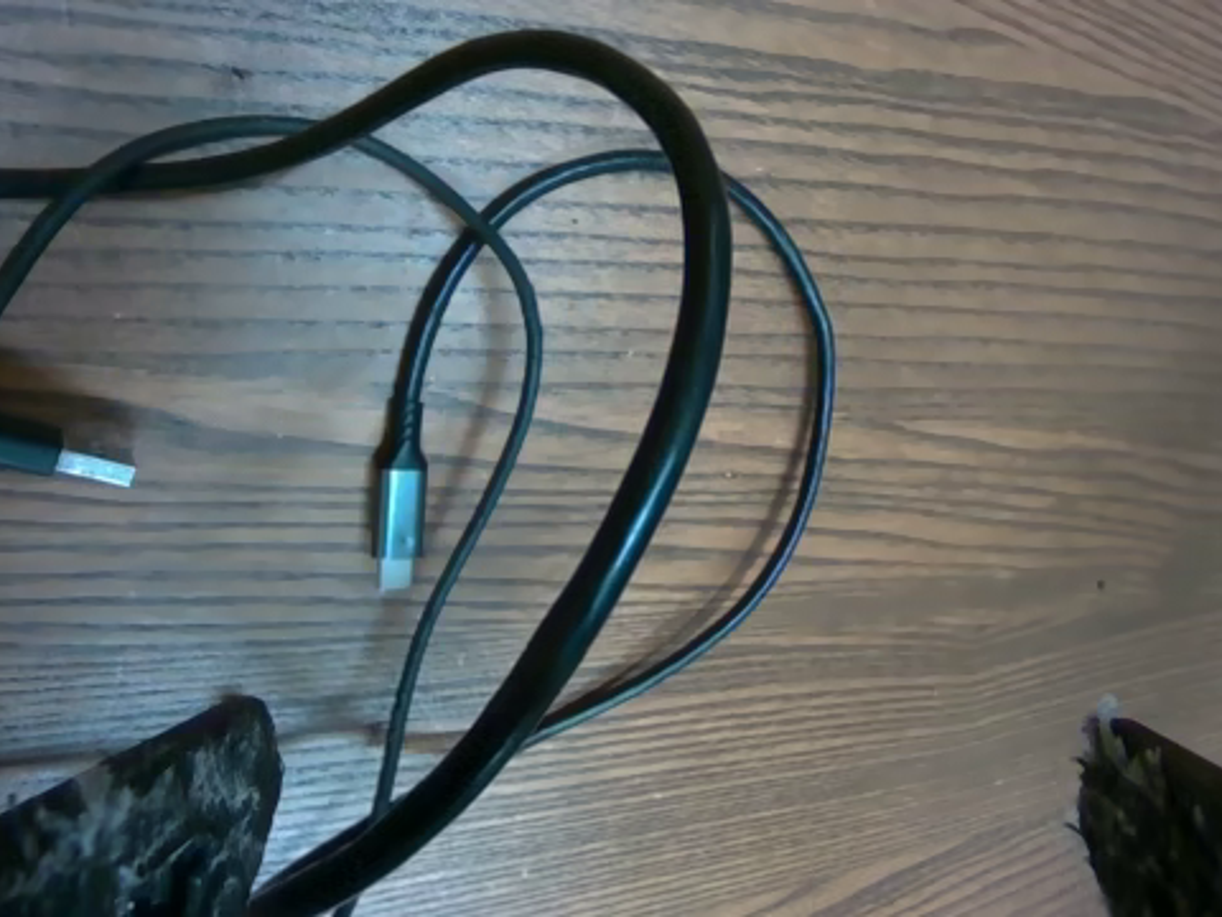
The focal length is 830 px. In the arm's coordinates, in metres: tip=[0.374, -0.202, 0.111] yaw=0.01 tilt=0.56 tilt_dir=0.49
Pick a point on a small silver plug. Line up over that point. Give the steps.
Small silver plug: pixel (398, 513)
Where the gripper would land: (444, 510)
Offset right in the image: about -0.011 m
Offset up in the image: about 0.002 m
Image right, in the arm's axes = (cos(yaw), sin(yaw)) = (cos(0.01), sin(0.01)) = (1.000, 0.010)
Image up, in the arm's axes = (-sin(yaw), cos(yaw)) = (-0.010, 1.000)
Move = offset right * image right + offset up * image up = -0.011 * (1.000, 0.010) + 0.002 * (-0.010, 1.000) = (-0.011, 0.002) m
New position = tip + move = (0.374, -0.202) + (-0.011, 0.002) = (0.363, -0.200) m
Distance to move = sqrt((-0.011)^2 + 0.002^2) = 0.011 m
Already lined up (within 0.02 m)? 0.011 < 0.02, so yes
